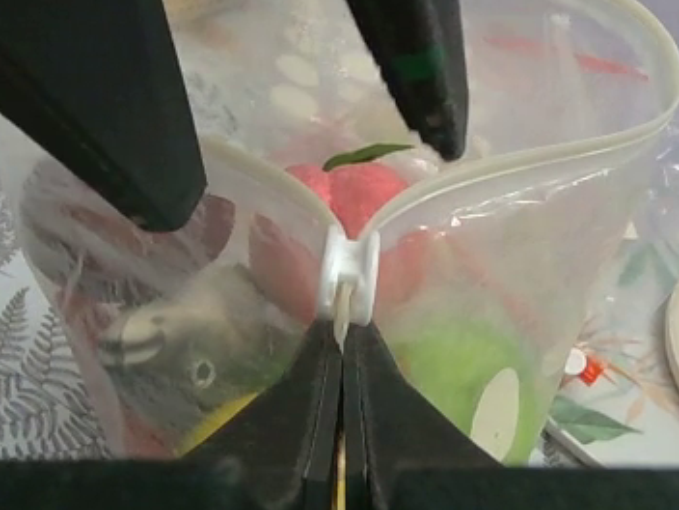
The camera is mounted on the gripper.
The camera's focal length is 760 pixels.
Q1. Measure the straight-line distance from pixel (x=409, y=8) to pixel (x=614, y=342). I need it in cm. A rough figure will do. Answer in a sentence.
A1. That's roughly 43 cm.

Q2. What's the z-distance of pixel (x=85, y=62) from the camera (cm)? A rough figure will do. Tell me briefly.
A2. About 10 cm.

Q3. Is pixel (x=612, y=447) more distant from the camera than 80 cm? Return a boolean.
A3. false

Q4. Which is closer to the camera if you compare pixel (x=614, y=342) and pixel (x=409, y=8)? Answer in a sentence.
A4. Pixel (x=409, y=8) is closest.

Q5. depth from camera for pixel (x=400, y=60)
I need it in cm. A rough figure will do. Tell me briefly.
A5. Depth: 8 cm.

